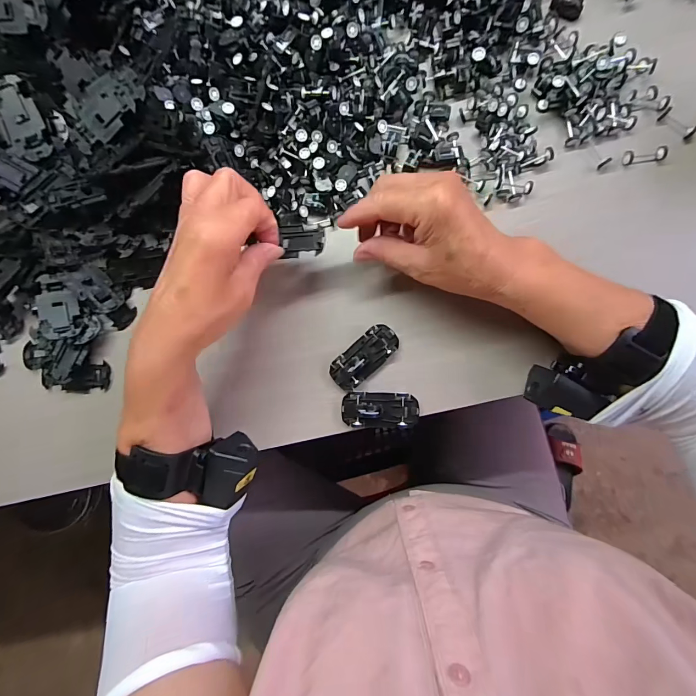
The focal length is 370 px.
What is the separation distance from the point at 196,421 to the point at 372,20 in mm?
371

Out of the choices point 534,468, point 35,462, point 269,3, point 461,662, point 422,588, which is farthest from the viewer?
point 534,468

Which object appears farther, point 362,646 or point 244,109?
point 244,109

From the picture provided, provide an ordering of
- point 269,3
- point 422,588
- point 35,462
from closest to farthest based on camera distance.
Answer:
point 422,588
point 269,3
point 35,462

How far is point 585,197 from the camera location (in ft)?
1.053

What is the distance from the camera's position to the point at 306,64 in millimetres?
313

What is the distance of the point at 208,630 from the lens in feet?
0.899

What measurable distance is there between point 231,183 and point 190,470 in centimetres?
20.8

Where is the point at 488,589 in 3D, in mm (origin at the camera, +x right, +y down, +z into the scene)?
(96, 164, 252)

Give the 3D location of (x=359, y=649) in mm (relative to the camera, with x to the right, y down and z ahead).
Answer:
(7, 183, 224)

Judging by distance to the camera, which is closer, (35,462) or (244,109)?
(244,109)

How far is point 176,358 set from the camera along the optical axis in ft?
0.773

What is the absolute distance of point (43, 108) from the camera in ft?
1.025

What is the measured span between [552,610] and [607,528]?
37.90 inches

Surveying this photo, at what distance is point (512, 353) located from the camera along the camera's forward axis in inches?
12.18

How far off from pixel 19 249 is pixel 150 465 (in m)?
0.227

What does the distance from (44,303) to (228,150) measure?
20.8 centimetres

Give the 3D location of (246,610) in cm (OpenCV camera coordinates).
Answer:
(-11.8, 30.3, 42.7)

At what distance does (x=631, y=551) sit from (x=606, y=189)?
1016mm

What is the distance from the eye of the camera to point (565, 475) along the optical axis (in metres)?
0.950

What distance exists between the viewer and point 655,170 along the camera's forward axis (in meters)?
0.311

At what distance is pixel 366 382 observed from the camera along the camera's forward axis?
1.053 ft

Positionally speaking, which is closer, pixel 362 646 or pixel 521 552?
pixel 362 646
